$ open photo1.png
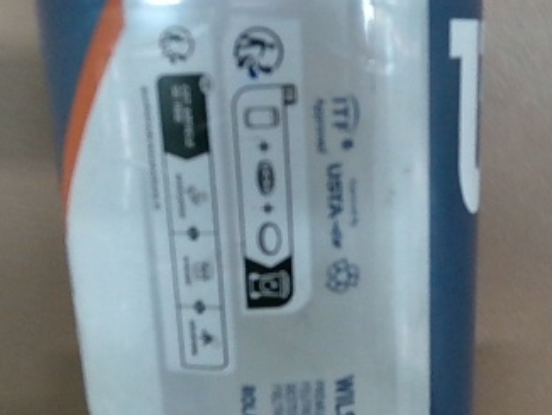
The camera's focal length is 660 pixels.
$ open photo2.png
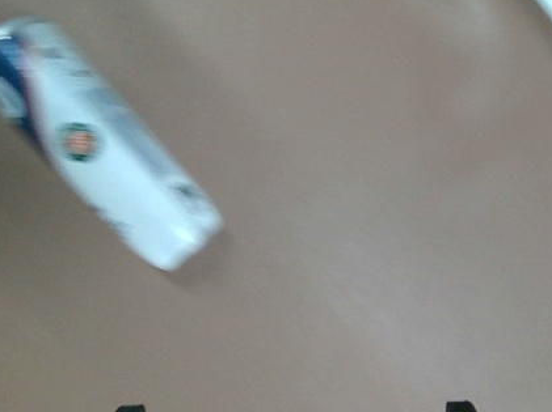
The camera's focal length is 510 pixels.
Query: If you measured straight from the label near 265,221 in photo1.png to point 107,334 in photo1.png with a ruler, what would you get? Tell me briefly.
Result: About 31 mm.
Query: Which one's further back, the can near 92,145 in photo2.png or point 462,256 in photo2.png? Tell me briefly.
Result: It's point 462,256 in photo2.png.
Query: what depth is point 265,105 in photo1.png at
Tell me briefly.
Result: About 83 mm from the camera.
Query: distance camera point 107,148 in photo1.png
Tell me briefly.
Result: Point 107,148 in photo1.png sits about 90 mm away.
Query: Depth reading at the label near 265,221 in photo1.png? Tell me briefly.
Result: Somewhere near 86 mm.
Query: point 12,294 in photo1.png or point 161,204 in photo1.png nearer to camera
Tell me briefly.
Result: Point 161,204 in photo1.png is in front.
